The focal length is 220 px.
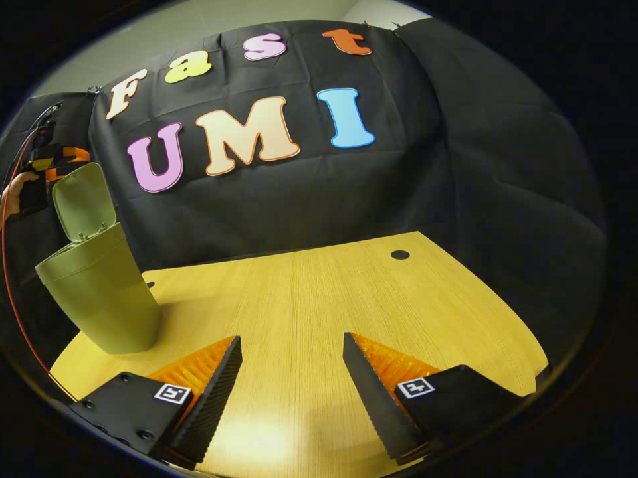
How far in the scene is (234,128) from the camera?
628 mm

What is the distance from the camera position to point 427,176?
73.3 centimetres

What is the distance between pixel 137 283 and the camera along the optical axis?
1.046 ft

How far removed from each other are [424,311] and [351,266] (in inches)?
9.11

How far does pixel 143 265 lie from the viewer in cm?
74.1

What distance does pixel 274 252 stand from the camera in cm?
77.2

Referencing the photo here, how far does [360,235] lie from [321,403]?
64.3 cm

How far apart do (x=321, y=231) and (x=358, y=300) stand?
39.7cm

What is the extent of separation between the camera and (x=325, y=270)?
0.530m

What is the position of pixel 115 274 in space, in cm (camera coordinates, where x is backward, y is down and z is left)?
(-24.6, 5.9, 34.3)

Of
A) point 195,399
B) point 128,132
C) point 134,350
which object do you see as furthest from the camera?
point 128,132

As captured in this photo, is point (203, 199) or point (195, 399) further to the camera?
point (203, 199)

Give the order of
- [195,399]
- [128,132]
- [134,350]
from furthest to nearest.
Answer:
[128,132], [134,350], [195,399]

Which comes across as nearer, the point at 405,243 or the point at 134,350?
the point at 134,350

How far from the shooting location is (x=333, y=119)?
2.126ft

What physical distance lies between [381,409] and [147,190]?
96.4 centimetres

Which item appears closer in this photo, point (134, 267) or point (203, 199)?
point (134, 267)

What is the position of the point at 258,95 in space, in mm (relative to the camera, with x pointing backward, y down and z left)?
(-606, -598, 182)

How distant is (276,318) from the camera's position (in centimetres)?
37.4

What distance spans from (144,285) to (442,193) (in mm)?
1010

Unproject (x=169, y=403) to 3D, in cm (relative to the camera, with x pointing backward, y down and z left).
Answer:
(-4.2, 6.8, 5.2)

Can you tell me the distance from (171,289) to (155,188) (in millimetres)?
472

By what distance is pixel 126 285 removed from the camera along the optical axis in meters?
0.274
